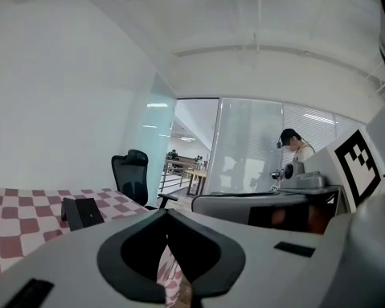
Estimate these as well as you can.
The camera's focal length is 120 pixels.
Looking through the camera, the black office chair near (131, 177) is about 3.8 feet away.
Looking through the camera, point (209, 168) is about 6.9 feet away.
Looking through the camera, point (260, 117) is about 6.5 feet away.
Looking through the camera, point (247, 122) is about 6.6 feet away.
Looking through the camera, point (183, 164) is about 12.2 feet away.
Looking through the camera, point (235, 105) is about 6.9 feet away.
